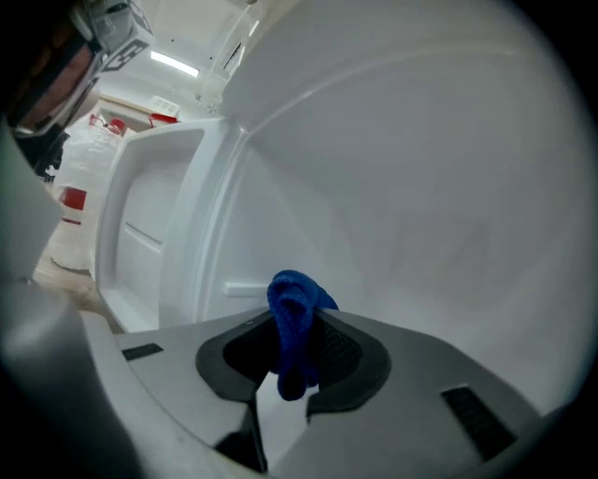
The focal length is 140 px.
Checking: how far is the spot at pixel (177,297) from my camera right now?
The depth is 105 millimetres.
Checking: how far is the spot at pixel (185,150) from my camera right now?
The depth is 143 millimetres.
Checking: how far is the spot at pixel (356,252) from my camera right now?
The depth is 179 millimetres.
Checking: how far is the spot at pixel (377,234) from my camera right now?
The depth is 165 millimetres.
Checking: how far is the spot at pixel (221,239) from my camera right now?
The depth is 118 millimetres.
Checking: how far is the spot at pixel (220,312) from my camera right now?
The depth is 114 millimetres.
